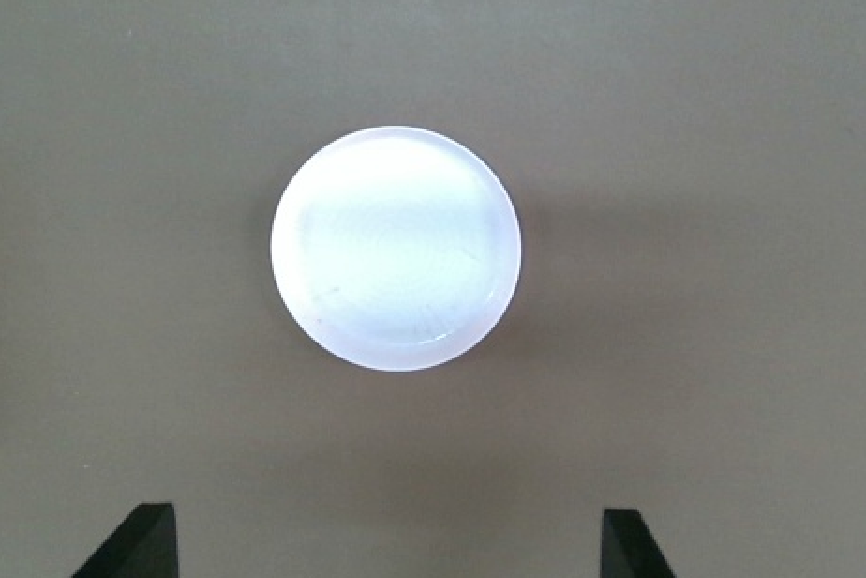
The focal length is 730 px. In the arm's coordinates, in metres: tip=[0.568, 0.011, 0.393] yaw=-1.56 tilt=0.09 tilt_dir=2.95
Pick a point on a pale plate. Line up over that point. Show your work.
Pale plate: at (396, 246)
Spot straight below the gripper: (432, 239)
Offset right in the image ≈ -0.027 m
Offset up in the image ≈ -0.006 m
Image right, in the arm's axes = (cos(yaw), sin(yaw)) = (cos(-1.56), sin(-1.56)) = (0.011, -1.000)
Image up, in the arm's axes = (-sin(yaw), cos(yaw)) = (1.000, 0.011)
Move = offset right × image right + offset up × image up = -0.027 × (0.011, -1.000) + (-0.006) × (1.000, 0.011) = (-0.006, 0.027) m
New position = tip + move = (0.568, 0.011) + (-0.006, 0.027) = (0.562, 0.038) m
Distance to move = √((-0.006)² + 0.027²) = 0.028 m
Lined up already (within 0.02 m)? 0.028 ≥ 0.02, so no
